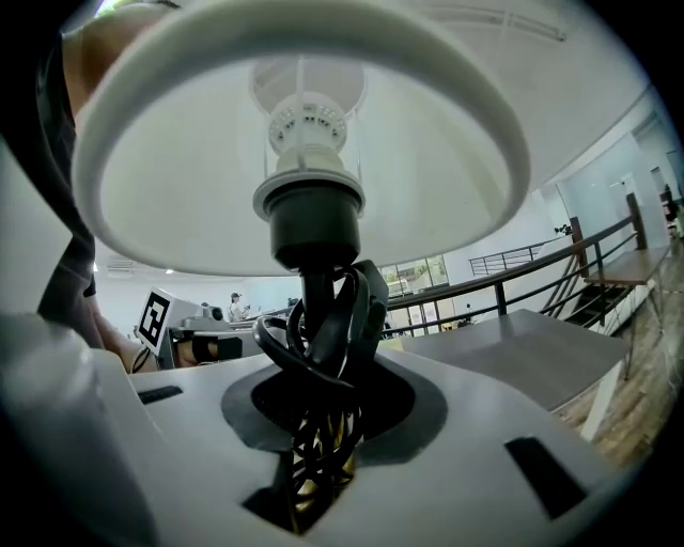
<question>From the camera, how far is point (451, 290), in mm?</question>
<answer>Somewhere near 1029 mm.</answer>
